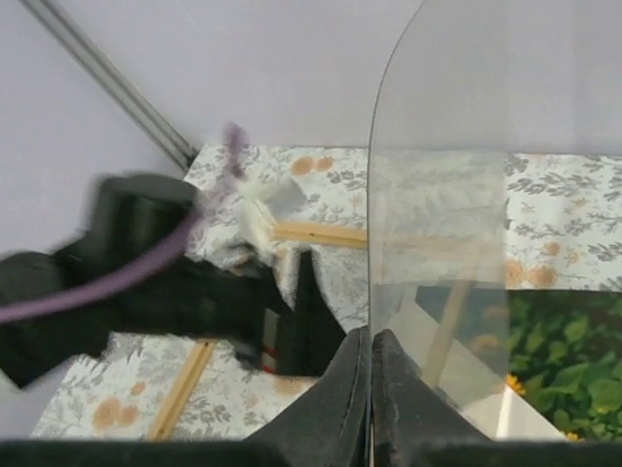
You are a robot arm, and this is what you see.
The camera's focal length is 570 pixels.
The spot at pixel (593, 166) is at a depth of 66.1 centimetres.
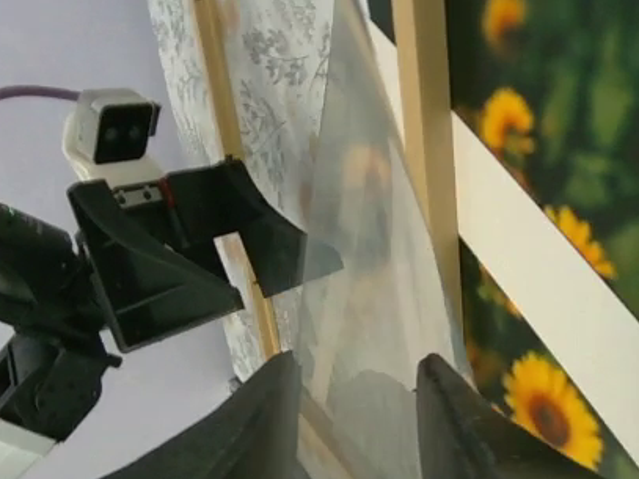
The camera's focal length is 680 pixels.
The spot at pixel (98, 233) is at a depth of 38.8 centimetres.
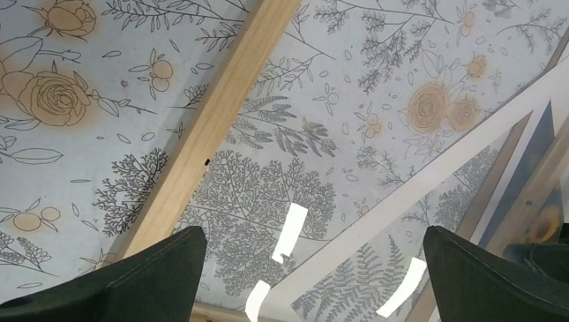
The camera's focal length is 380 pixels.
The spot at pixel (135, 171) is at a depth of 22.2 centimetres.
